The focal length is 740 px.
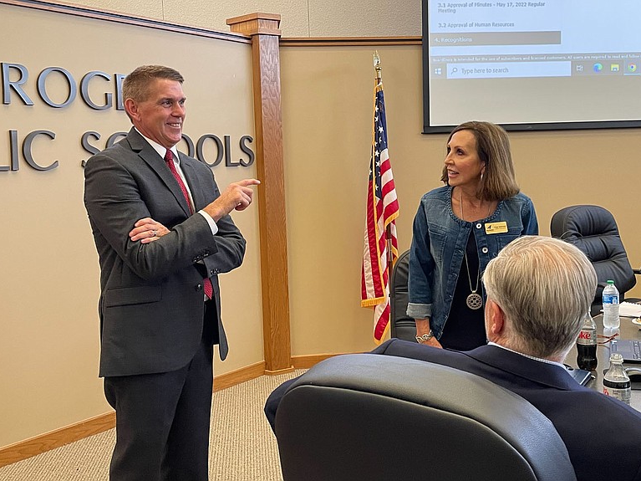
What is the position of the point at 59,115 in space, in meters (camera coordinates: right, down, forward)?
(-1.24, -0.59, 3.51)

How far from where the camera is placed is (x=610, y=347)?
2.30m

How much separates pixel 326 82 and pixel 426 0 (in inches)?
31.7

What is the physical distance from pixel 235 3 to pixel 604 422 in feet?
15.1

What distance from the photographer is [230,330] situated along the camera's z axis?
4443 millimetres

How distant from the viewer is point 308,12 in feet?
17.9

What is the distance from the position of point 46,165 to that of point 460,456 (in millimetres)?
2999

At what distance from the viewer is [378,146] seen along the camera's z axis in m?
4.53

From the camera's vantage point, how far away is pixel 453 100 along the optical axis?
475cm

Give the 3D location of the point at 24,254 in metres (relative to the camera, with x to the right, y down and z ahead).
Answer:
(-1.36, 0.07, 3.40)

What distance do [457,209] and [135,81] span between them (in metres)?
1.22

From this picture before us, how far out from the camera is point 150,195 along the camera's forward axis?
229 cm

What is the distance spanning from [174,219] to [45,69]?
1538 millimetres

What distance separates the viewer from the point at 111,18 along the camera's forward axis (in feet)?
12.2

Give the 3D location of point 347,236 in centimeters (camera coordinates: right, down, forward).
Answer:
(17, -3, 478)

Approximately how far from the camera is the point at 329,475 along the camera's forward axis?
1051 millimetres

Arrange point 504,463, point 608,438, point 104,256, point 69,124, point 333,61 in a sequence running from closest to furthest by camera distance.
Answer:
point 504,463
point 608,438
point 104,256
point 69,124
point 333,61

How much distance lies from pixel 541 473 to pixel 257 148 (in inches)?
149

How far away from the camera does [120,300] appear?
2.26 metres

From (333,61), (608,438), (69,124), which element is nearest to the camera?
(608,438)

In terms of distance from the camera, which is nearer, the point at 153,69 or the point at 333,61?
the point at 153,69

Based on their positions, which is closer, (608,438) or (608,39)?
(608,438)

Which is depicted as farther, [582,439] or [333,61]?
[333,61]
